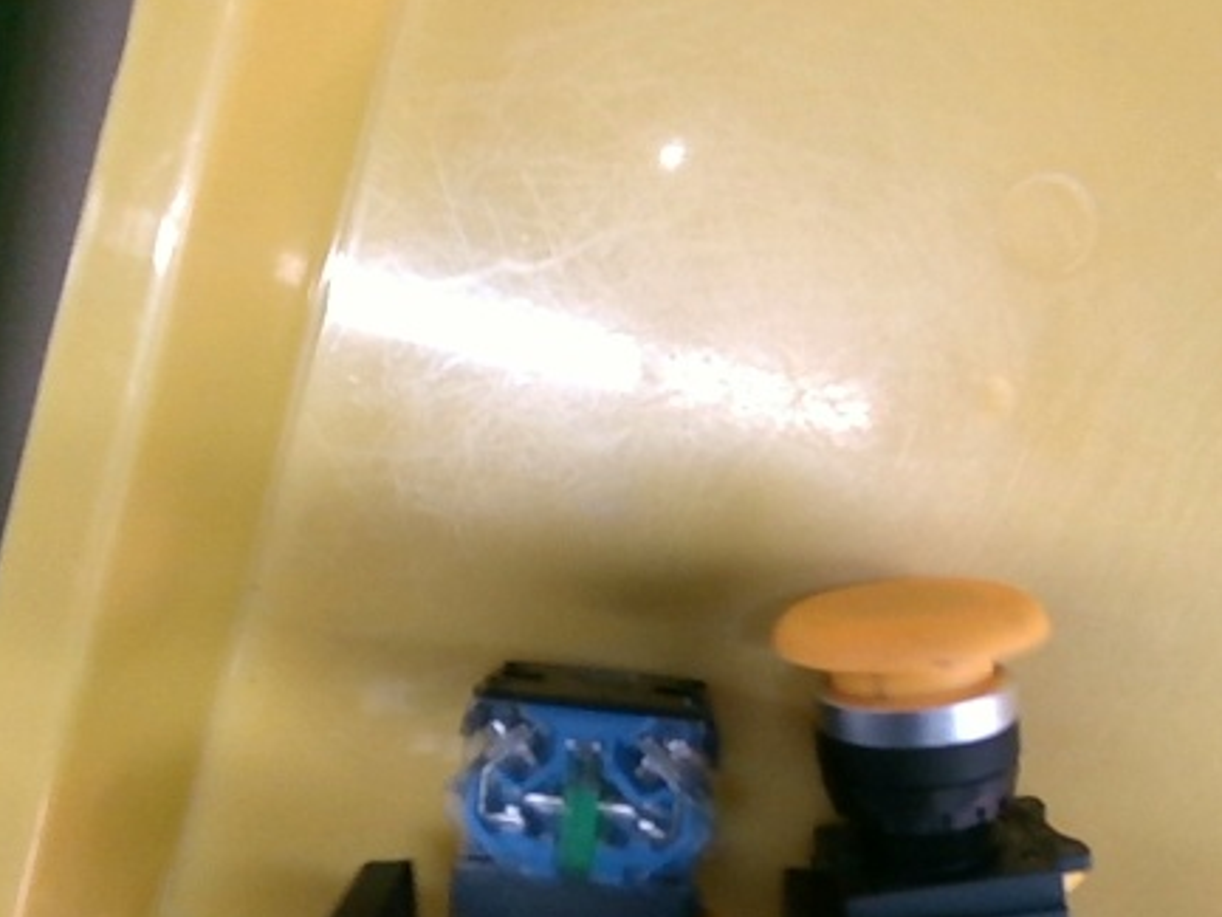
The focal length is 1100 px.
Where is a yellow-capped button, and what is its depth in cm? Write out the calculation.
Position in the image: (915, 639)
Edge pixels: (774, 643), (1039, 643)
Span in pixels = 1039 − 774 = 265 px
Actual span ≈ 3.9 cm
Distance = focal length × actual span / span in pixels = 1100 × 3.9 / 265 = 16.2 cm
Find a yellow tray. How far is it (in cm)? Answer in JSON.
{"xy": [616, 255], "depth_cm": 17.2}
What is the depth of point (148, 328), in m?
0.14
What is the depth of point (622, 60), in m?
0.17
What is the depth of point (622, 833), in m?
0.15
